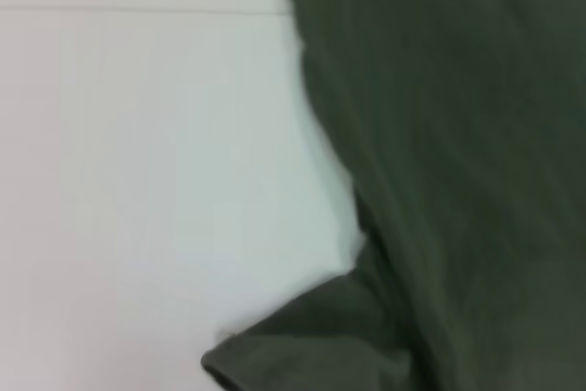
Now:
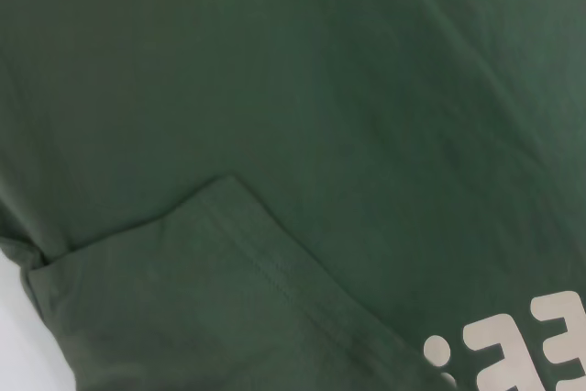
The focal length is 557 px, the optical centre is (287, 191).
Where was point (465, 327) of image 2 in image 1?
out of view
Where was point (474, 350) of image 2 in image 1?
out of view
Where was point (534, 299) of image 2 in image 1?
out of view
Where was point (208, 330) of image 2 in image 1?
[489, 316]
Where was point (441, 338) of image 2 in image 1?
out of view
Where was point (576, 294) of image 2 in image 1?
out of view
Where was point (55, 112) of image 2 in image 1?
[374, 128]
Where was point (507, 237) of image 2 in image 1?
out of view
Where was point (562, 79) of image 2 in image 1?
out of view
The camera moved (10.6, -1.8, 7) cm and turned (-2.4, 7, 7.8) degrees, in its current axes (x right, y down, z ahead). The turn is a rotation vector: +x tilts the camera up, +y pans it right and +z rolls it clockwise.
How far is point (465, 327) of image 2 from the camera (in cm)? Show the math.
Match in image 1: out of view, so can't triangulate
Depth by eye ≈ 25.9 cm
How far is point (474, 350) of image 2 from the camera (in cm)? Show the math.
Match in image 1: out of view, so can't triangulate
Depth by eye ≈ 25.6 cm
